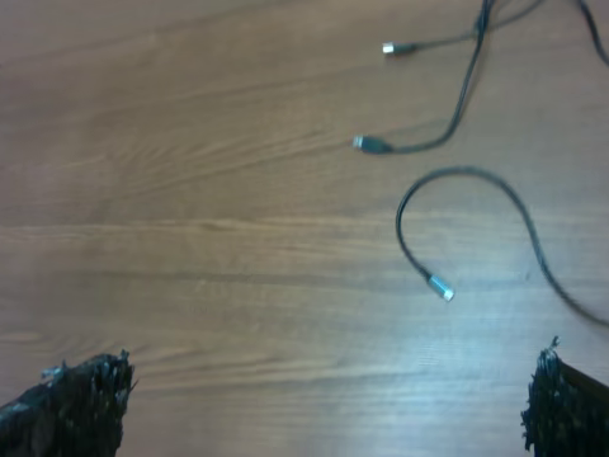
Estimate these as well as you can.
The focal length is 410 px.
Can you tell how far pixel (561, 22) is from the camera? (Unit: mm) 455
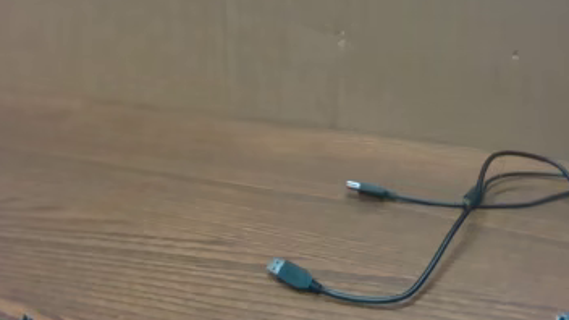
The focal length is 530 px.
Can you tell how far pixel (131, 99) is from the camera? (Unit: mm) 753
